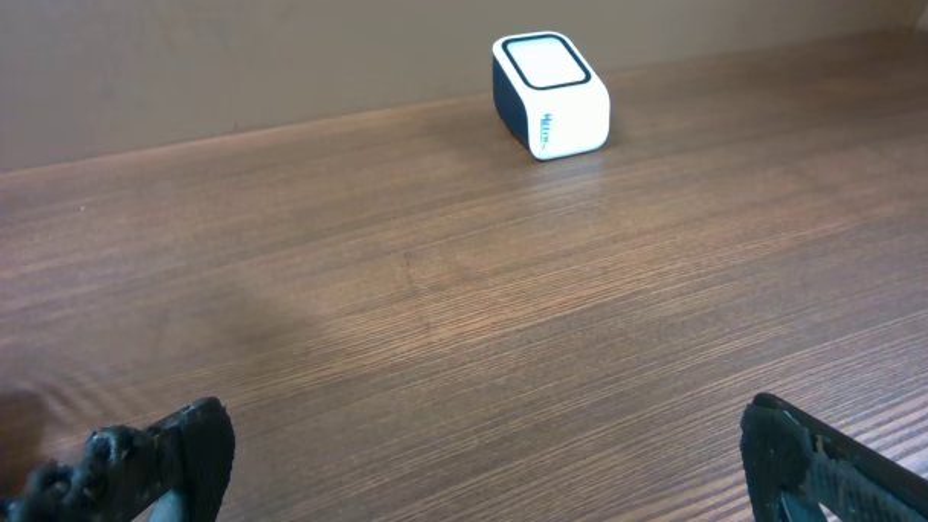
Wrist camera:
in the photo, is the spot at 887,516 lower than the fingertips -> yes
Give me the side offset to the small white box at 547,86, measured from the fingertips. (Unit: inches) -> 2.1in to the right
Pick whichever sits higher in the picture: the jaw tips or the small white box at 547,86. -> the small white box at 547,86
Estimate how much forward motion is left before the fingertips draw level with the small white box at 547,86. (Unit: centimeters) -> 41.6cm
